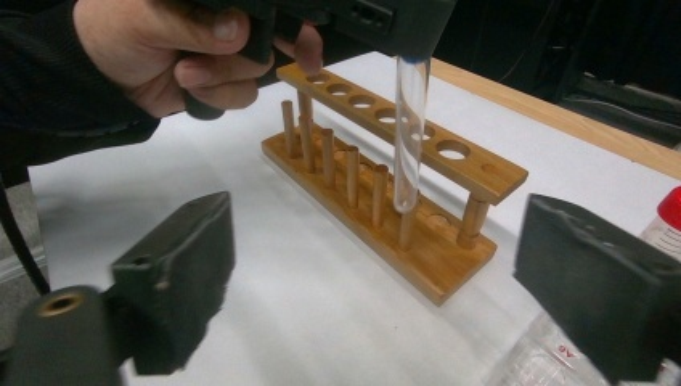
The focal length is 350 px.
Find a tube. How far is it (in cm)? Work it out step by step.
Position in the image: (410, 127)
Edges: (396, 134), (423, 135)
Size in the image = sqrt((423 - 396)^2 + (135 - 134)^2) = 27 px
Physical size: about 1.3 cm
Depth = focal length * physical size / size in the image = 350 * 1.3 / 27 = 16.9 cm
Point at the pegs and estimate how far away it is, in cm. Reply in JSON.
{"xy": [354, 172], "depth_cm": 27.0}
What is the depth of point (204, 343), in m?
0.225
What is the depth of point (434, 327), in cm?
23.1
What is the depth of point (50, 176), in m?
0.359
